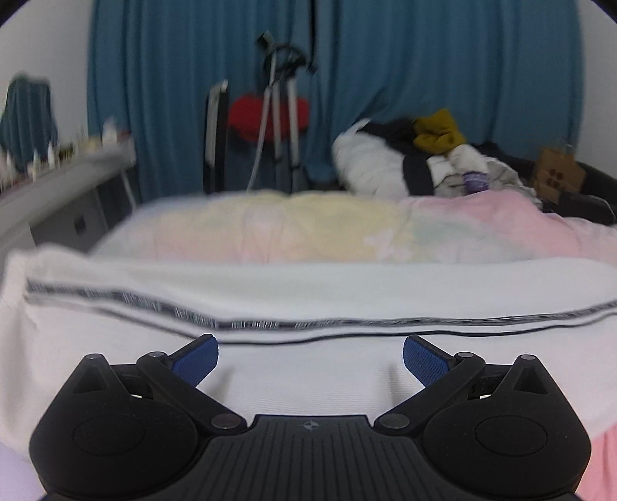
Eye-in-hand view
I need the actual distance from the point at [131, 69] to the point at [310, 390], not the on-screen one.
~187.3 centimeters.

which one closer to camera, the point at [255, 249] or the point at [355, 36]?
The point at [255, 249].

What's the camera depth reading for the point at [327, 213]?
~49.3 centimeters.

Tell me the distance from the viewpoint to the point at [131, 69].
~114.4 centimeters.

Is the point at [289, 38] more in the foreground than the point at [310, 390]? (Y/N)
N.

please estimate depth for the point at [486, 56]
~103.6 centimeters.

